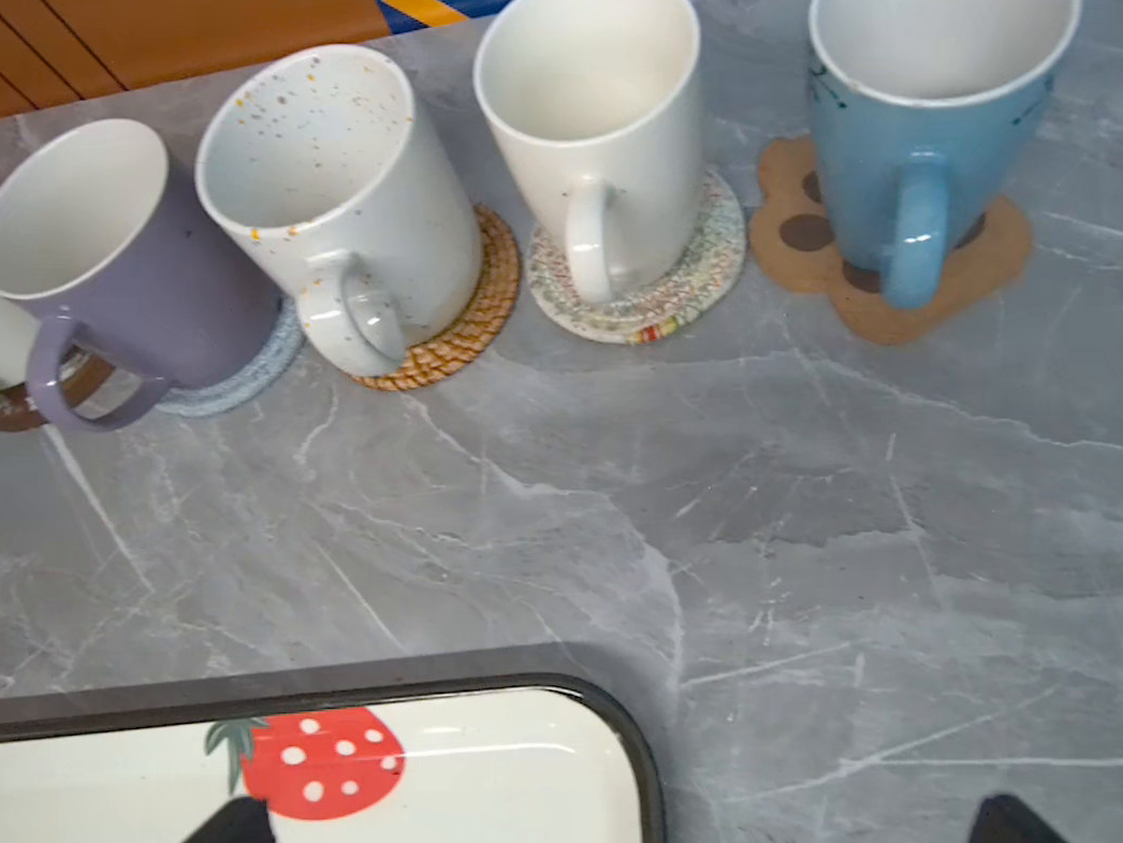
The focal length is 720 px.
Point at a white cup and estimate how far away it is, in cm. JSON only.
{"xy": [587, 54], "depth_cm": 29.2}
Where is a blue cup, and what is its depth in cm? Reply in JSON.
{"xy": [946, 4], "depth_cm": 26.1}
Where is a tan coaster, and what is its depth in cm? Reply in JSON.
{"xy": [796, 250], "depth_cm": 32.9}
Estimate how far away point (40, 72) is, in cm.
50.3
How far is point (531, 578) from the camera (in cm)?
29.7
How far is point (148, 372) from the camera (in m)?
0.333
